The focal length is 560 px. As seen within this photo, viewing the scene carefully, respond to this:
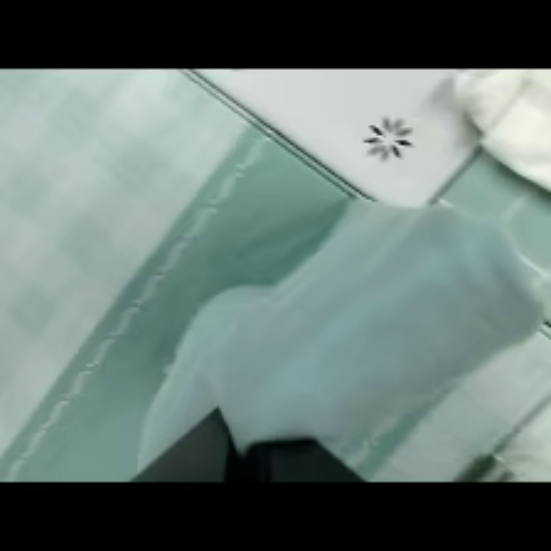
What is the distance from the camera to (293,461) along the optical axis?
14.5cm
